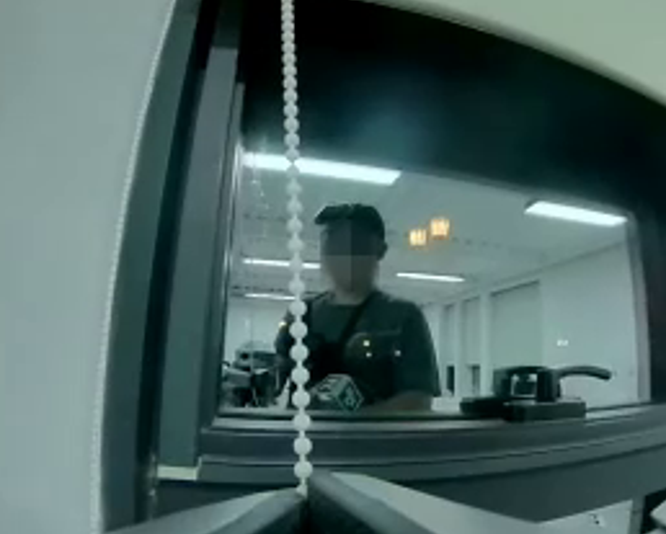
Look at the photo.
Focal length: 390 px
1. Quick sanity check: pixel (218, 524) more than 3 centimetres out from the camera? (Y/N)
Y
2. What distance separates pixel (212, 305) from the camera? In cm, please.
~31.7 centimetres
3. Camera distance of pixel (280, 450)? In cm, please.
~31.1 centimetres
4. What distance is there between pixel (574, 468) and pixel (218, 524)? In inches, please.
~17.4 inches
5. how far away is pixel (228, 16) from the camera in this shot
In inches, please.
~15.1 inches
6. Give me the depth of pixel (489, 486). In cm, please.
~33.5 centimetres
